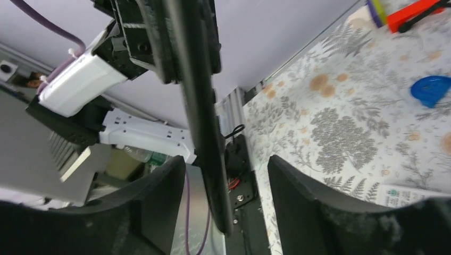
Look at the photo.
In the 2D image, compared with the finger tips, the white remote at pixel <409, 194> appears lower.
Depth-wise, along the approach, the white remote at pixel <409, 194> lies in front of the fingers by 4cm.
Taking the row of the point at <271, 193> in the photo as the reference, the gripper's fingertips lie above it.
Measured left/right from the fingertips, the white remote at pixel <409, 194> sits 24cm right.
